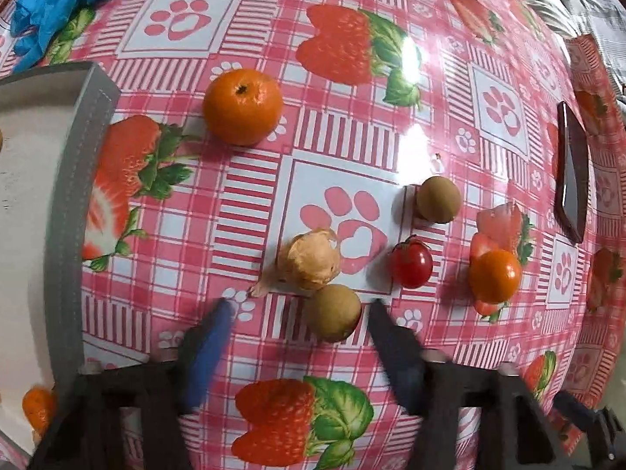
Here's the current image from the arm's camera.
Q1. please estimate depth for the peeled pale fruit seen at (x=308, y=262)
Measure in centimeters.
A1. The depth is 11.2cm.

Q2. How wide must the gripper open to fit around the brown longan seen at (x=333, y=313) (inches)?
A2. Around 1.1in, I'd say.

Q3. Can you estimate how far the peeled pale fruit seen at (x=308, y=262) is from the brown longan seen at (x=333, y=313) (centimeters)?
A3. I get 2.5cm.

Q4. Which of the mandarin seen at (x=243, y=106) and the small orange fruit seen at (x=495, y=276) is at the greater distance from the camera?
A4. My answer is the small orange fruit.

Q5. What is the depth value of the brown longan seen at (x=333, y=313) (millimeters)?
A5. 112mm, roughly.

